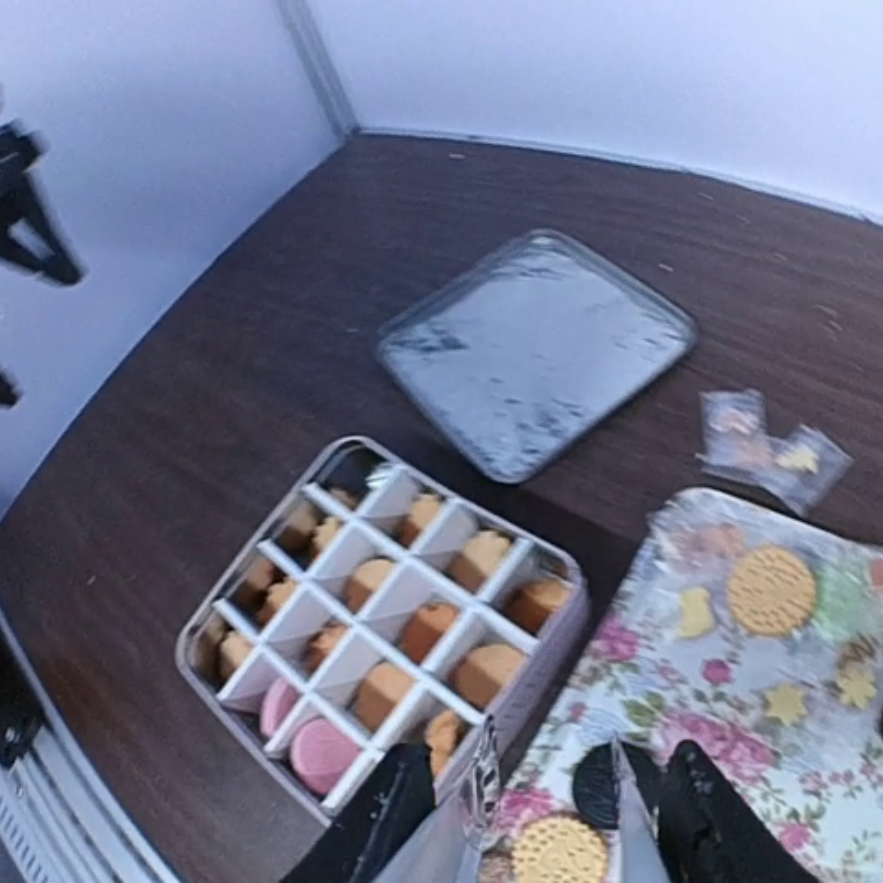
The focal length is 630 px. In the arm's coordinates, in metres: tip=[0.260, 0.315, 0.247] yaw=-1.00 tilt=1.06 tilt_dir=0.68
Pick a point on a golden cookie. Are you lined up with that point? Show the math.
Golden cookie: pixel (773, 587)
Going straight down, the gripper lands at: (633, 810)
Gap right in the picture ≈ 0.082 m
Gap up in the picture ≈ 0.106 m
Picture right, in the arm's axes = (cos(yaw), sin(yaw)) = (cos(-1.00), sin(-1.00)) = (0.540, -0.841)
Picture up, in the arm's axes = (-sin(yaw), cos(yaw)) = (0.841, 0.540)
Move = gap right × picture right + gap up × picture up = 0.082 × (0.540, -0.841) + 0.106 × (0.841, 0.540) = (0.133, -0.012) m
Goal = tip + move = (0.260, 0.315) + (0.133, -0.012) = (0.393, 0.303) m
Length of the move = √(0.133² + (-0.012)²) = 0.134 m
Lined up (within 0.02 m)? 0.134 ≥ 0.02, so no
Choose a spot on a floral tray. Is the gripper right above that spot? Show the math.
Floral tray: pixel (860, 814)
Going straight down, the gripper lands at: (633, 810)
Gap right in the picture ≈ 0.116 m
Gap up in the picture ≈ -0.020 m
Picture right, in the arm's axes = (cos(yaw), sin(yaw)) = (cos(-1.00), sin(-1.00)) = (0.540, -0.841)
Picture up, in the arm's axes = (-sin(yaw), cos(yaw)) = (0.841, 0.540)
Move = gap right × picture right + gap up × picture up = 0.116 × (0.540, -0.841) + (-0.020) × (0.841, 0.540) = (0.046, -0.108) m
Goal = tip + move = (0.260, 0.315) + (0.046, -0.108) = (0.306, 0.207) m
Length of the move = √(0.046² + (-0.108)²) = 0.117 m
Lined up (within 0.02 m)? 0.117 ≥ 0.02, so no
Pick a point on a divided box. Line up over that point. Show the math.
Divided box: pixel (389, 615)
Going straight down, the gripper lands at: (633, 810)
Gap right in the picture ≈ -0.123 m
Gap up in the picture ≈ 0.104 m
Picture right, in the arm's axes = (cos(yaw), sin(yaw)) = (cos(-1.00), sin(-1.00)) = (0.540, -0.841)
Picture up, in the arm's axes = (-sin(yaw), cos(yaw)) = (0.841, 0.540)
Move = gap right × picture right + gap up × picture up = -0.123 × (0.540, -0.841) + 0.104 × (0.841, 0.540) = (0.021, 0.160) m
Goal = tip + move = (0.260, 0.315) + (0.021, 0.160) = (0.281, 0.475) m
Length of the move = √(0.021² + 0.160²) = 0.161 m
Lined up before the move (within 0.02 m)? 0.161 ≥ 0.02, so no
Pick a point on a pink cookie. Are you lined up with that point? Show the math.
Pink cookie: pixel (324, 753)
Going straight down, the gripper lands at: (633, 810)
Gap right in the picture ≈ -0.154 m
Gap up in the picture ≈ 0.025 m
Picture right, in the arm's axes = (cos(yaw), sin(yaw)) = (cos(-1.00), sin(-1.00)) = (0.540, -0.841)
Picture up, in the arm's axes = (-sin(yaw), cos(yaw)) = (0.841, 0.540)
Move = gap right × picture right + gap up × picture up = -0.154 × (0.540, -0.841) + 0.025 × (0.841, 0.540) = (-0.062, 0.143) m
Goal = tip + move = (0.260, 0.315) + (-0.062, 0.143) = (0.198, 0.458) m
Length of the move = √((-0.062)² + 0.143²) = 0.156 m
Lined up (within 0.02 m)? 0.156 ≥ 0.02, so no
